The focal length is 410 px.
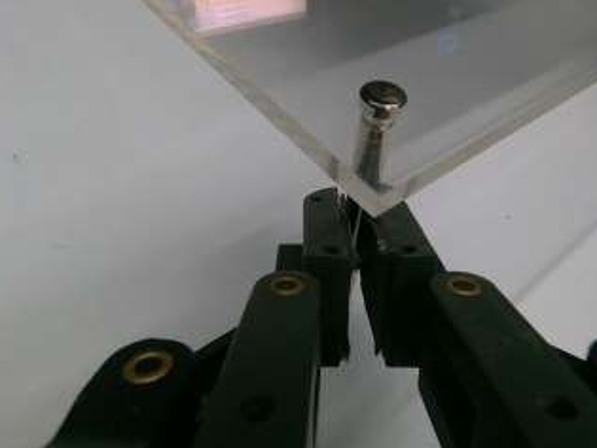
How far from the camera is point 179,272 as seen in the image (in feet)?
0.389

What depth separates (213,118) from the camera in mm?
149

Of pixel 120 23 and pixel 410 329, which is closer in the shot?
pixel 410 329

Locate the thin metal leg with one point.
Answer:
(364, 158)

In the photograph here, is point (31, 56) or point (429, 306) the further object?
point (31, 56)

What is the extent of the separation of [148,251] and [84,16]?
10.8 cm

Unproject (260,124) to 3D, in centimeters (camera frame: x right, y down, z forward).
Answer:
(-1.4, -3.6, 15.1)

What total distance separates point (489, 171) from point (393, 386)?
94mm

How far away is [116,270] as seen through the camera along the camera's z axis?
4.57 inches

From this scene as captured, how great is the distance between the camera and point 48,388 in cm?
10.0

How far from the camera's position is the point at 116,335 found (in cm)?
10.8

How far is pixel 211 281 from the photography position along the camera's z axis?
119mm

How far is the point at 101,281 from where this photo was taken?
0.114 m

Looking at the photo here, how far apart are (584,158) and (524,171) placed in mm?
36

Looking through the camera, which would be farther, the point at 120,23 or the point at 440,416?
the point at 120,23

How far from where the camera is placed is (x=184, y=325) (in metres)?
0.111

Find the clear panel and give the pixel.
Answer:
[491,82]

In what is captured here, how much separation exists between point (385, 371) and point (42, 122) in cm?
13.2

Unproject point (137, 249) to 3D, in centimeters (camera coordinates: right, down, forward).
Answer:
(-4.6, 0.7, 12.0)
